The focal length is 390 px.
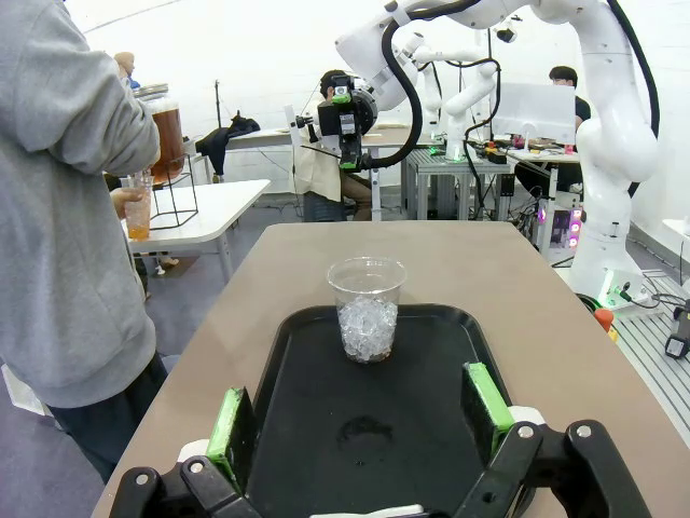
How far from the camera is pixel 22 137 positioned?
0.313 m

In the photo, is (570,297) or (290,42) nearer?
(570,297)

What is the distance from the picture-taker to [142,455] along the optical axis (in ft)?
1.088

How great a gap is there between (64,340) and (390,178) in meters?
3.565

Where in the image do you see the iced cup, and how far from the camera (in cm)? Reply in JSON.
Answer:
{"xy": [367, 309], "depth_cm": 41.0}

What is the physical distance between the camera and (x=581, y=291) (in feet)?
2.476

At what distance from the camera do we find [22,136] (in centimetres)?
31.2

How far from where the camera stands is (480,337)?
468 mm

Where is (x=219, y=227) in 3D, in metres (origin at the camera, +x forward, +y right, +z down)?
(0.907, -0.307, -0.093)

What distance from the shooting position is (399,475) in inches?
12.31

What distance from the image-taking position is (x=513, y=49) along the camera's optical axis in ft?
10.656

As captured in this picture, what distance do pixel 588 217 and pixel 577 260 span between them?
0.354ft

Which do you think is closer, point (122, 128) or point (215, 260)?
point (122, 128)

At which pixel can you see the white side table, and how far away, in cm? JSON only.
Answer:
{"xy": [206, 206], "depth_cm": 108.3}

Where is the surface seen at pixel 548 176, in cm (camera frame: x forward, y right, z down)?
(234.4, 135.6, -60.0)

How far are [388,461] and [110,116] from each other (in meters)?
0.505

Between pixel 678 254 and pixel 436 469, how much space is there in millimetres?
3227

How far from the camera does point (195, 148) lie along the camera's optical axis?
3236 millimetres

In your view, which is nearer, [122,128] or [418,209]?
[122,128]
